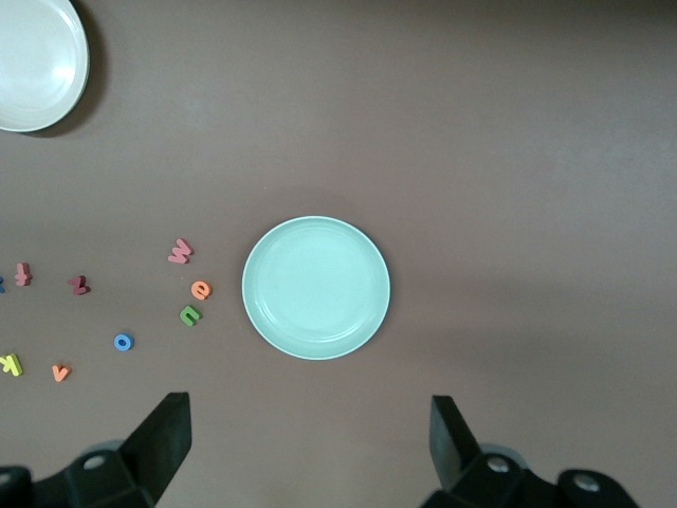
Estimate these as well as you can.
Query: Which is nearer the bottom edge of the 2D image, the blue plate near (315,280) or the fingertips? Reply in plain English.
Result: The fingertips are closer to the bottom edge than the blue plate near (315,280).
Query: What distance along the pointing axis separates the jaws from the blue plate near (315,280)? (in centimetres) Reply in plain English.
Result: Approximately 40.3 cm.
